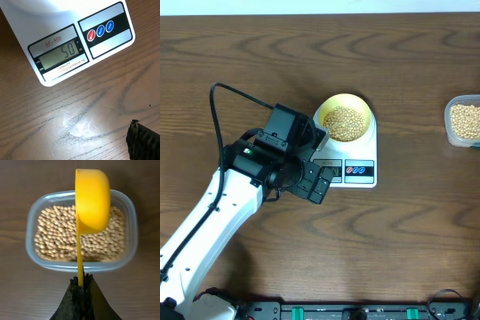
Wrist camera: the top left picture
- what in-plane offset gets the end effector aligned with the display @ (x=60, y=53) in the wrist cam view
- Slide 0.2 centimeters to the left and 2.1 centimeters up.
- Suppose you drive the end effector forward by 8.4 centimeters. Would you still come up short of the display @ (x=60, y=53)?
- yep
